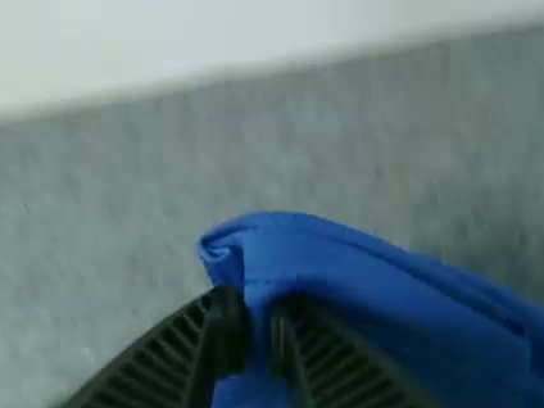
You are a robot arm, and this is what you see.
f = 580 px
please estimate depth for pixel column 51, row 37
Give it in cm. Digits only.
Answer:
49.5
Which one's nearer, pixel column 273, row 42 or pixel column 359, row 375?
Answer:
pixel column 359, row 375
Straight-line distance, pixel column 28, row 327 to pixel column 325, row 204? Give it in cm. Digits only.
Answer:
24.4
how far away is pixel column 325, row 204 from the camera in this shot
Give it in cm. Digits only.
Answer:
44.9
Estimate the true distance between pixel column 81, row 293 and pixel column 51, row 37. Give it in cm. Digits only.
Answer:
21.7
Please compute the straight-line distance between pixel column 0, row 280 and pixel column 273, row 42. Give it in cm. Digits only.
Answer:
30.4
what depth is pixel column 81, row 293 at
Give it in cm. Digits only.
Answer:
45.0
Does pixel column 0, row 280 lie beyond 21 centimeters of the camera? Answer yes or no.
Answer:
Yes.
